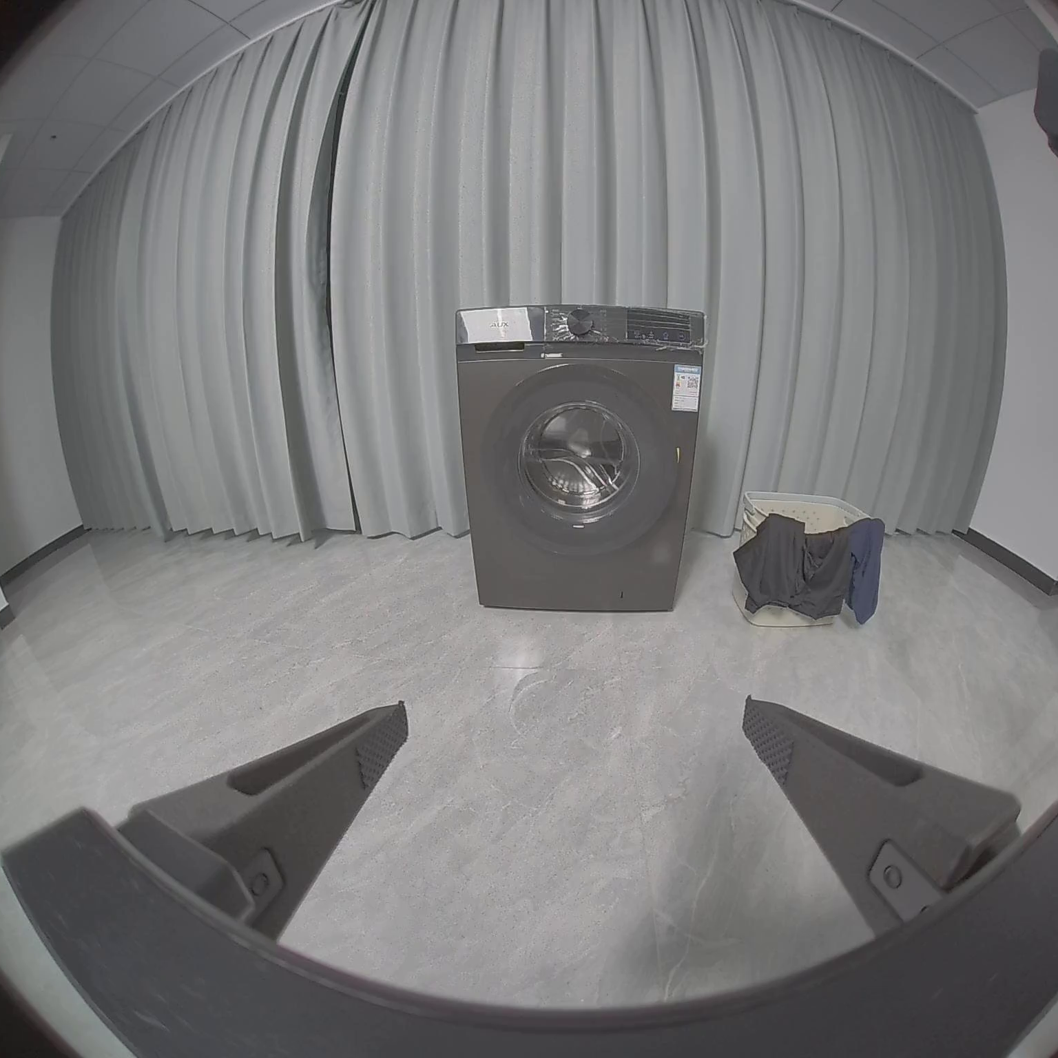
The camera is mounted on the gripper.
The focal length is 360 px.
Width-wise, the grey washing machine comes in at 58.0 cm.
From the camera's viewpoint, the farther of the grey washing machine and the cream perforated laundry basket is the cream perforated laundry basket.
